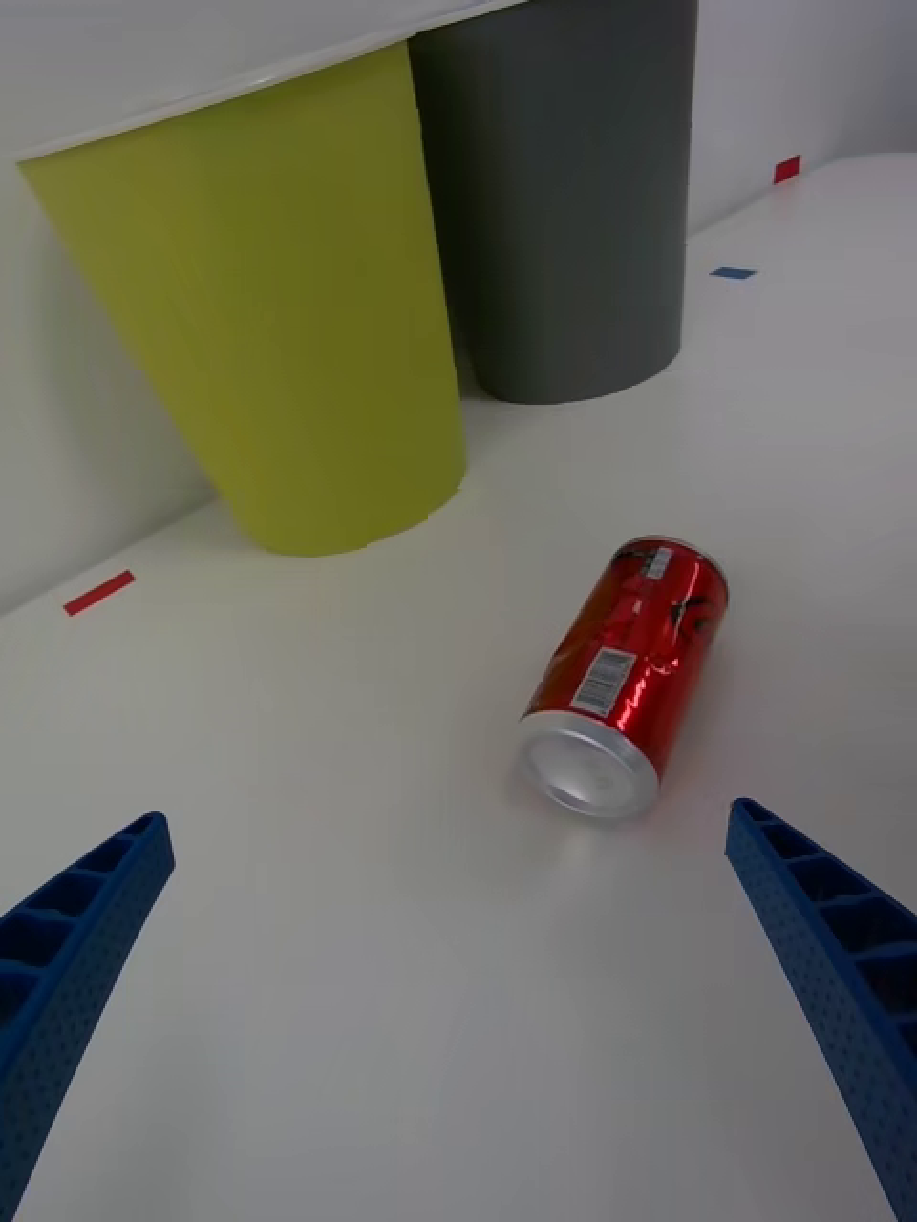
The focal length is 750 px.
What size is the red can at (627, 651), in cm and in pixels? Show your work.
True span ≈ 11.2 cm
Endpoints: (570, 806), (670, 539)
Span in the image = √((670 − 570)² + (806 − 539)²) = 285 px
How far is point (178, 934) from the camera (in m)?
0.276
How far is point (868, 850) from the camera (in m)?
0.235
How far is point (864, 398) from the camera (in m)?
0.448
